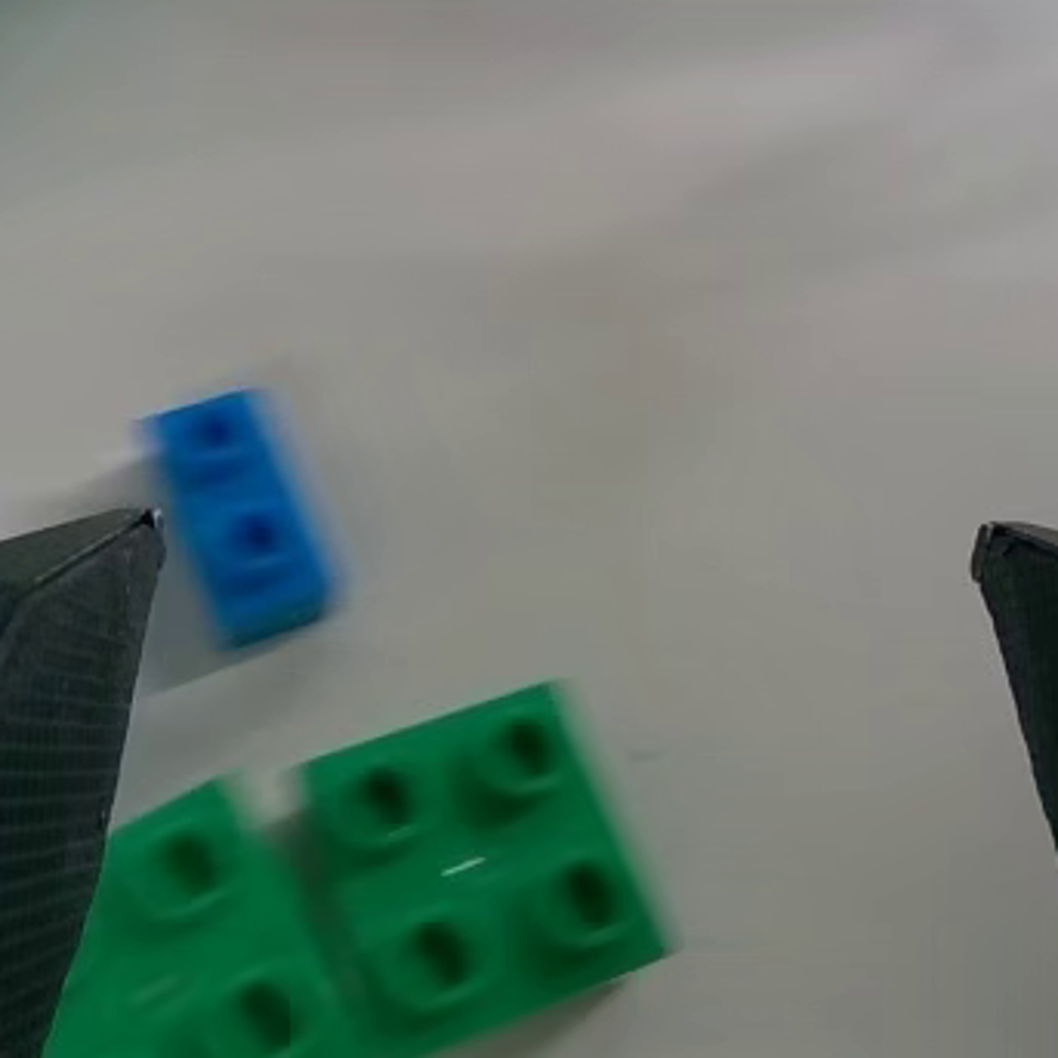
[request] If the photo were cut along a vertical line running between the green block located at x=482, y=896 and the small blue block located at x=245, y=525, which piece would hold the small blue block located at x=245, y=525, the left or right one?
[reply] Left.
[request] If the robot must leave behind whichever item appears nearer the bottom of the photo, which of the green block located at x=482, y=896 or the small blue block located at x=245, y=525 does it take?
[reply] The small blue block.
